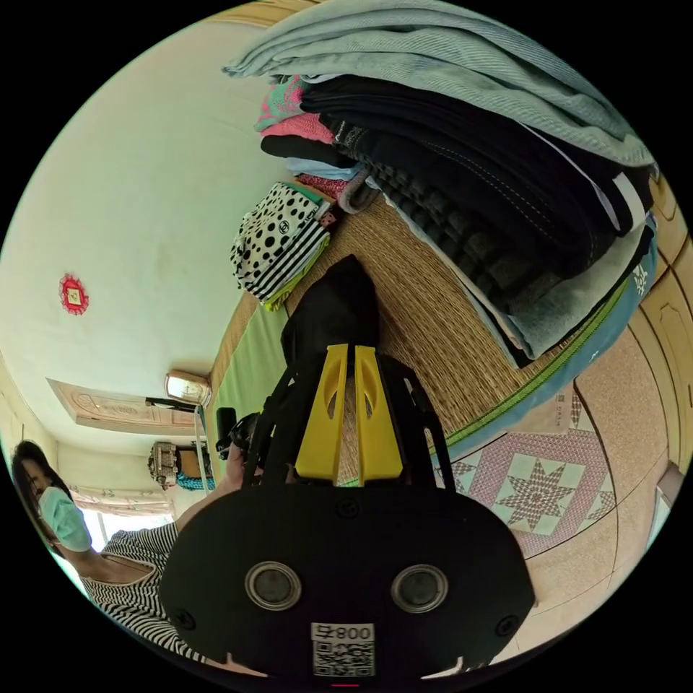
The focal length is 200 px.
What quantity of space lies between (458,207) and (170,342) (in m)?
1.419

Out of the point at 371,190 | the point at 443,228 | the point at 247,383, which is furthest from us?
the point at 247,383

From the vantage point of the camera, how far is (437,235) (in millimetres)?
166

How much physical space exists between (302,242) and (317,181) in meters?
0.221

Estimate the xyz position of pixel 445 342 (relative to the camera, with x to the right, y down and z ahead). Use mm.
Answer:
(139, -13, 263)

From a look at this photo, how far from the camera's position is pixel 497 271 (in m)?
0.103

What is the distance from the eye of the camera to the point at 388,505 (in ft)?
0.147

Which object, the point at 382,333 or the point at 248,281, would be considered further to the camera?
the point at 248,281

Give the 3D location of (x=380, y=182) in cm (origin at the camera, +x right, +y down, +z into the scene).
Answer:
(4.6, -22.5, 21.4)

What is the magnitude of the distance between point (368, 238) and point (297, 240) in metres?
0.179

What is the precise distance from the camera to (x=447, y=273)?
0.892ft

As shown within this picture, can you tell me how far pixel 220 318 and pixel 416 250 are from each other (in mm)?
1087

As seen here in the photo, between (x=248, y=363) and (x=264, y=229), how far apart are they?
520 mm

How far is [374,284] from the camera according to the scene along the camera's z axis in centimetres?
37.2

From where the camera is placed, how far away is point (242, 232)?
50.3cm

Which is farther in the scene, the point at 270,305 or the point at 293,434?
the point at 270,305

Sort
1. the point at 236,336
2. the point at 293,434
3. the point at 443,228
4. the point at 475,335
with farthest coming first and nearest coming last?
the point at 236,336 > the point at 475,335 > the point at 443,228 > the point at 293,434

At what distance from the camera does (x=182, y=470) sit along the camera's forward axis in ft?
5.985

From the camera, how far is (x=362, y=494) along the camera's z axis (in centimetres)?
4.8

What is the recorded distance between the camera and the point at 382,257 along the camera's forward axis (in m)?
0.362

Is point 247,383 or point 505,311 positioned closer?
point 505,311

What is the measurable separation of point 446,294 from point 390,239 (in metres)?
0.170

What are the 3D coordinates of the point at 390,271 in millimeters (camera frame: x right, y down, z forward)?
(82, -146, 346)
